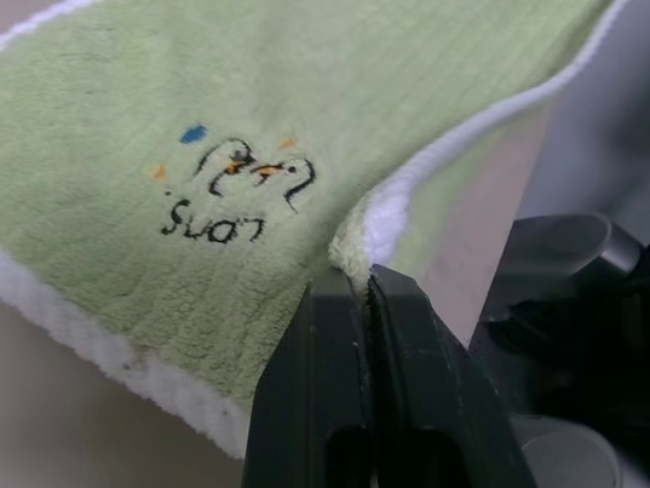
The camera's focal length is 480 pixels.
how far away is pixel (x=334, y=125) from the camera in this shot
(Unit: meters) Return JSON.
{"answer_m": 0.150}

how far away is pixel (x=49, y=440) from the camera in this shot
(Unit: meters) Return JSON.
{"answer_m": 0.115}

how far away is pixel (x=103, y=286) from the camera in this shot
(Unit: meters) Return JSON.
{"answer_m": 0.114}

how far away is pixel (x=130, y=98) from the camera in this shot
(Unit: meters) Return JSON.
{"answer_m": 0.150}

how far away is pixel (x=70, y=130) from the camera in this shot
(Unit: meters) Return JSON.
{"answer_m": 0.139}

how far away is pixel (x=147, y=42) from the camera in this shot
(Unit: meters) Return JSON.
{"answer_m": 0.163}

